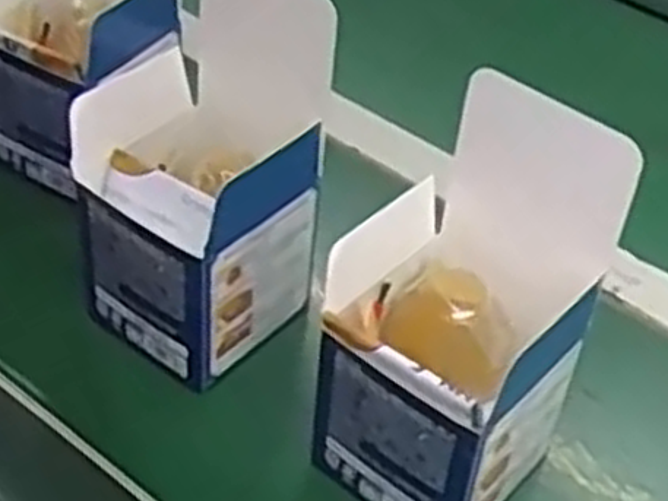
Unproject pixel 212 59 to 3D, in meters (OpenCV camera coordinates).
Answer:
(-0.066, -0.105, 0.598)

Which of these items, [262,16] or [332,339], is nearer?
[332,339]

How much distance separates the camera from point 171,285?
1.617ft

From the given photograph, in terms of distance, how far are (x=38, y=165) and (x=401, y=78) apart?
64.9cm

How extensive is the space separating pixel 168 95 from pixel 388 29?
2.110ft

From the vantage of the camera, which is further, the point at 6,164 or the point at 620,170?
the point at 6,164

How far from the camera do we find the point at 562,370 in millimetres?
469

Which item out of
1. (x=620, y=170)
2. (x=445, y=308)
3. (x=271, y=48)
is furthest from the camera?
(x=271, y=48)

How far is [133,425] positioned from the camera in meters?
0.622

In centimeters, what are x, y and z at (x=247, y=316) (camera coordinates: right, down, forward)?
(-4.2, 3.2, 53.4)

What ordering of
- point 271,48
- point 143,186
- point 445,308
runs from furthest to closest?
point 271,48, point 143,186, point 445,308

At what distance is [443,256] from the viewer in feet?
1.613

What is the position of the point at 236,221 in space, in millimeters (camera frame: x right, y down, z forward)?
(-43, -13, 485)

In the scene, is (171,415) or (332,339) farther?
(171,415)

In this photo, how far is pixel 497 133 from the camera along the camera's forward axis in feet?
1.475

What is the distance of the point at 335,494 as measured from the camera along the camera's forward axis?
570mm

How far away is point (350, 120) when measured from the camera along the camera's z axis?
0.650 metres

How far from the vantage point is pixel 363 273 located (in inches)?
18.08

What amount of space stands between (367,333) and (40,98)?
0.257m

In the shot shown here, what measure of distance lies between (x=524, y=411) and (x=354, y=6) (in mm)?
731

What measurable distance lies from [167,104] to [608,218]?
9.22 inches

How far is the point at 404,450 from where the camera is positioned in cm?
45.3

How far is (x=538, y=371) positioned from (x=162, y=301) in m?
0.177
